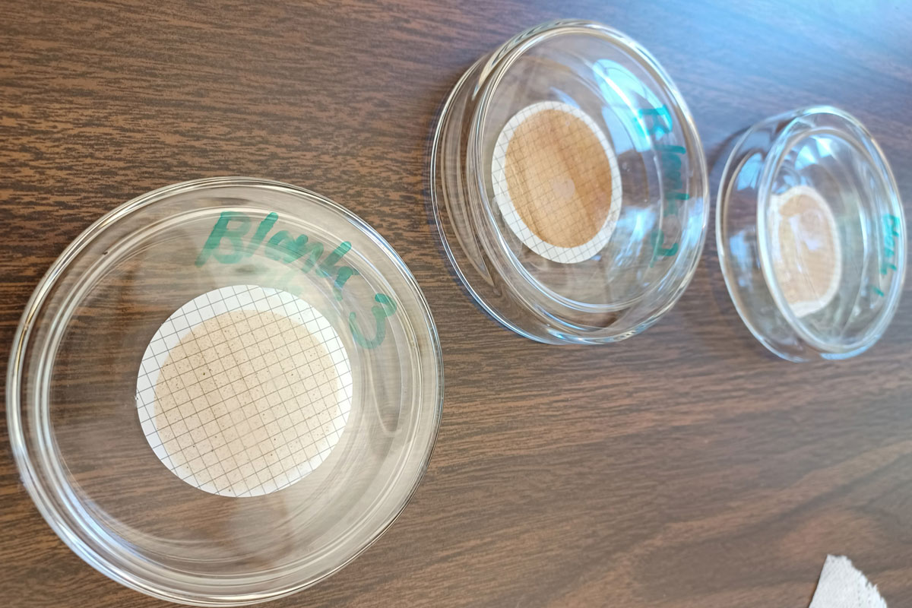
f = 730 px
lens-to-small glass petri dish seen at (569, 184) distance: 204 mm.
the petri dish rim seen at (479, 164) camera range: 178 mm.
the grid-lined paper seen at (243, 391) camera depth: 171 mm.
measured depth of the spot at (511, 398): 188 mm.
the spot at (702, 501) range from camera: 210 mm.
viewer distance to the spot at (181, 101): 162 mm.
the petri dish rim seen at (479, 164) to the grid-lined paper seen at (243, 391) dist: 78 mm.
measured depth of the spot at (853, 43): 242 mm.
